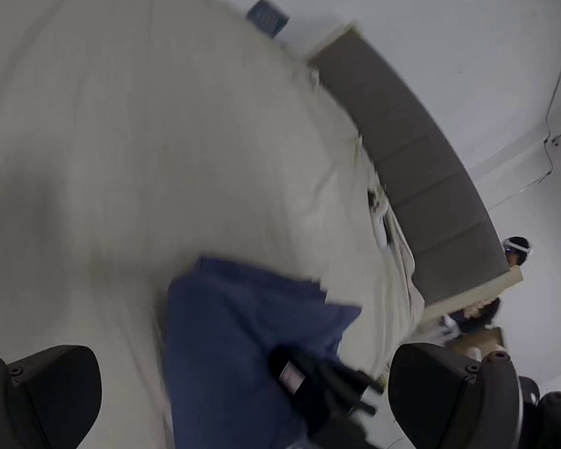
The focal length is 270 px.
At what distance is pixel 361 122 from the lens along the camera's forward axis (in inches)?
35.41

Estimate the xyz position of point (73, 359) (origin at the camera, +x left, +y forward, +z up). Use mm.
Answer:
(60, 57, -41)

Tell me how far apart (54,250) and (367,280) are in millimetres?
500

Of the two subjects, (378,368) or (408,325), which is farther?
(408,325)

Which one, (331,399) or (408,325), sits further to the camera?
(408,325)

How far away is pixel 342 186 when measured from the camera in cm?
59.5

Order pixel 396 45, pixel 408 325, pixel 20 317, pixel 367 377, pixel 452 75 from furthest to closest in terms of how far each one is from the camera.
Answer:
pixel 452 75 → pixel 396 45 → pixel 408 325 → pixel 367 377 → pixel 20 317

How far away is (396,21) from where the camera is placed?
105.7cm

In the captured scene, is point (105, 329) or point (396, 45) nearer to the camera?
point (105, 329)

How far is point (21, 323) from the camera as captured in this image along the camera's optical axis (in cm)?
9.5

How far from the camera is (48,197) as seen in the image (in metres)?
0.133

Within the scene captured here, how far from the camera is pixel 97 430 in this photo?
102 millimetres

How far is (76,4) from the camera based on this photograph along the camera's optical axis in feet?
0.646

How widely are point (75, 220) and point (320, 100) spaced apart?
0.836 meters

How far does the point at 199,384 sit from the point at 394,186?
0.800 metres

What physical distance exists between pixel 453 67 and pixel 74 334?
2236 mm

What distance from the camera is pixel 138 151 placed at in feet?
0.695

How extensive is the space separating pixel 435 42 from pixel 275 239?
5.680ft

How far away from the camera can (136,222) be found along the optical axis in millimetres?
186

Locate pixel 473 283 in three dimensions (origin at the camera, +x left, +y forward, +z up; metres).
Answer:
(-0.567, 0.653, -0.173)

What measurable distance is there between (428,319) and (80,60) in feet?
3.281

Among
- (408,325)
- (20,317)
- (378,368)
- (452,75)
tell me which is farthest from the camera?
(452,75)

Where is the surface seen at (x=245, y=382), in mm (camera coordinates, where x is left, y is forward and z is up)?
(25, 194, -129)
